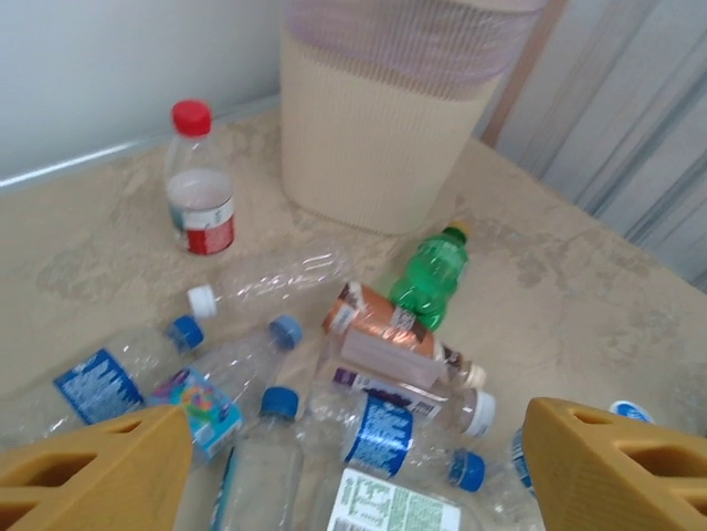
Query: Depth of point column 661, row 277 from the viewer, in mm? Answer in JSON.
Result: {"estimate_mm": 597}
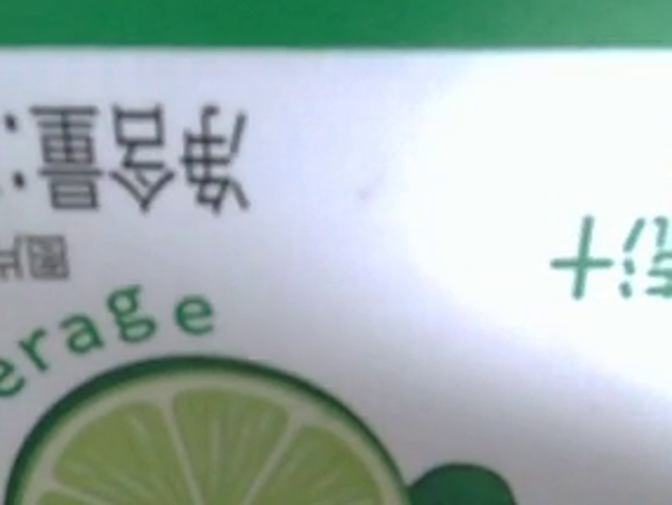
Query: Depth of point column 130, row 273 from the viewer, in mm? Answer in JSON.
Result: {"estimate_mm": 46}
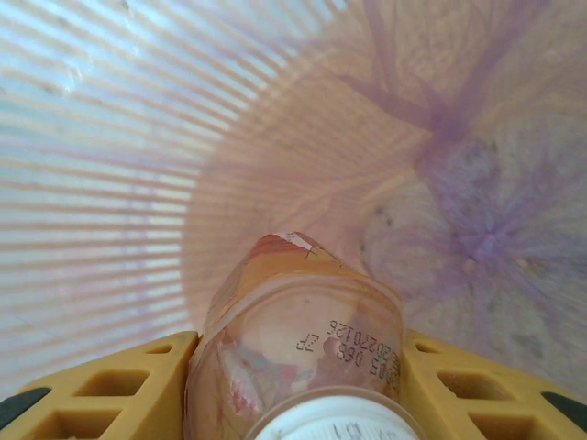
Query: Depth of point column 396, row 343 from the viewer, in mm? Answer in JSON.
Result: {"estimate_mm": 80}
